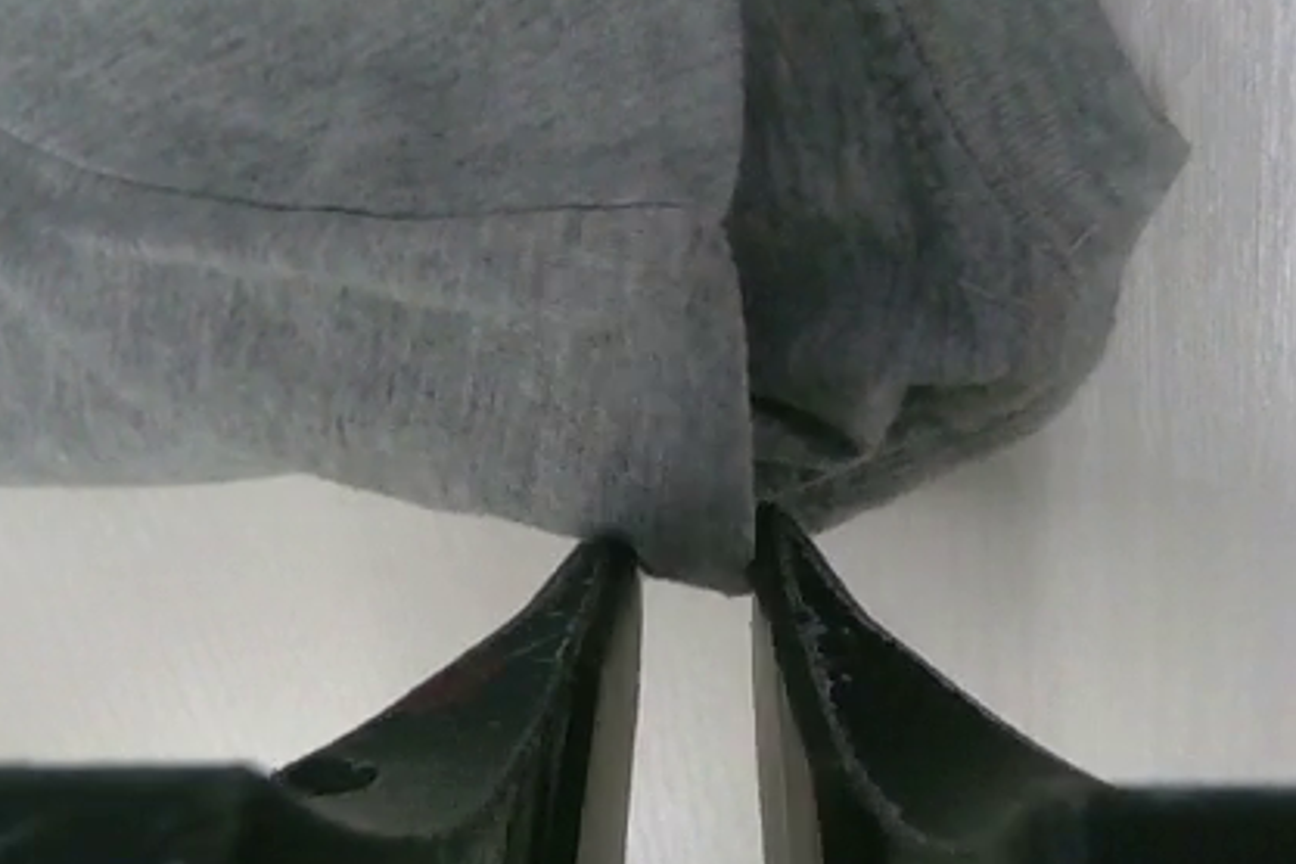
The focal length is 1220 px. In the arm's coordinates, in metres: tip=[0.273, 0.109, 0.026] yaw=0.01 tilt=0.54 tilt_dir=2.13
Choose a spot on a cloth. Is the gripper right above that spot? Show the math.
Cloth: pixel (293, 79)
Spot straight below the gripper: (699, 536)
Error right in the picture: about -0.046 m
Error up in the picture: about 0.052 m
Picture right, in the arm's axes = (cos(yaw), sin(yaw)) = (cos(0.01), sin(0.01)) = (1.000, 0.010)
Picture up, in the arm's axes = (-sin(yaw), cos(yaw)) = (-0.010, 1.000)
Move = error right * picture right + error up * picture up = -0.046 * (1.000, 0.010) + 0.052 * (-0.010, 1.000) = (-0.047, 0.052) m
New position = tip + move = (0.273, 0.109) + (-0.047, 0.052) = (0.226, 0.161) m
Distance to move = sqrt((-0.047)^2 + 0.052^2) = 0.070 m
Lined up (within 0.02 m)? 0.070 >= 0.02, so no
